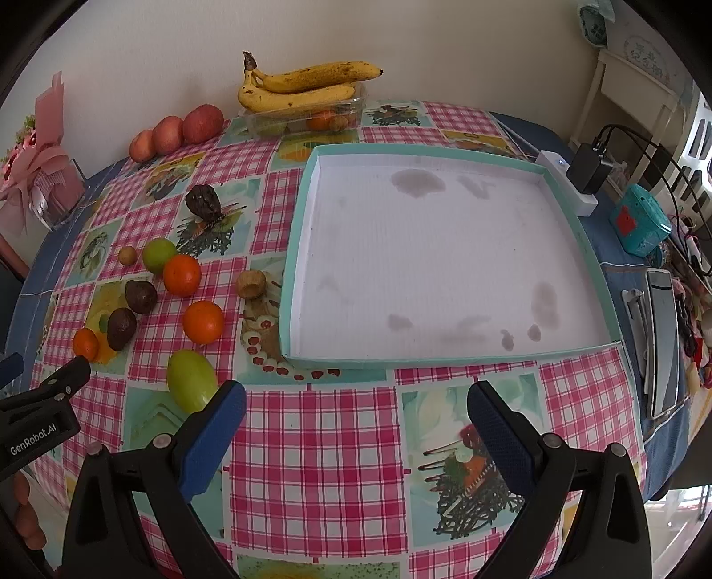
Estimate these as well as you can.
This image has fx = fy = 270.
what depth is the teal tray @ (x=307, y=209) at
9.7 inches
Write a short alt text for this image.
Robot grippers over a checked tablecloth with loose fruit and an open tray.
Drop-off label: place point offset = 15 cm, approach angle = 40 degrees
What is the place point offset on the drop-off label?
15 cm
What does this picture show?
Robot grippers reach over a table with a pink checked cloth, where various fruits lie scattered beside a shallow, empty tray.
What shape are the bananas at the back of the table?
Long and gently curved
